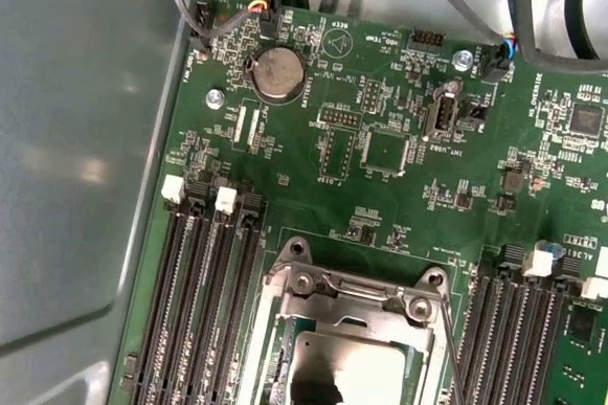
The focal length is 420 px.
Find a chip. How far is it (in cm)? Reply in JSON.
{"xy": [587, 115], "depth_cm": 16.1}
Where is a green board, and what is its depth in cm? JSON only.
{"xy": [340, 161], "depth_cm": 16.7}
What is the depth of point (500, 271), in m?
0.149
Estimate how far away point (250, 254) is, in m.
0.166
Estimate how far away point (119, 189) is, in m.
0.148
